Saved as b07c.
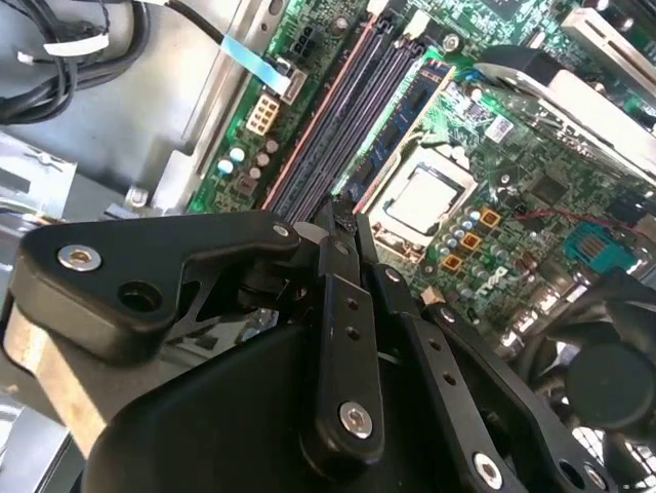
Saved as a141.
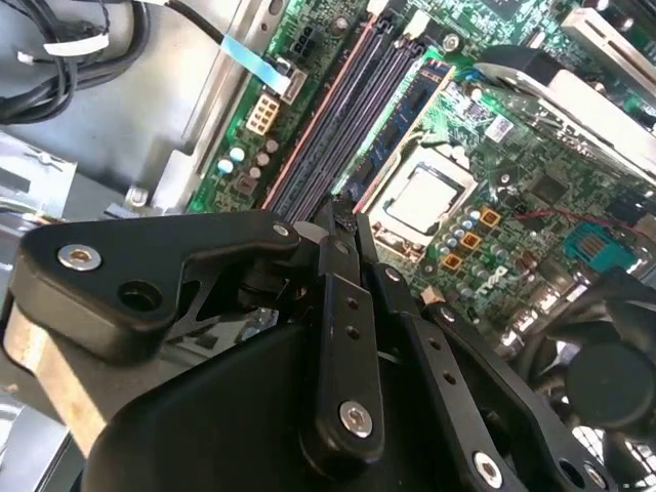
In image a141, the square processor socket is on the right.
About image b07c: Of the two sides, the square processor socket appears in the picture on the right.
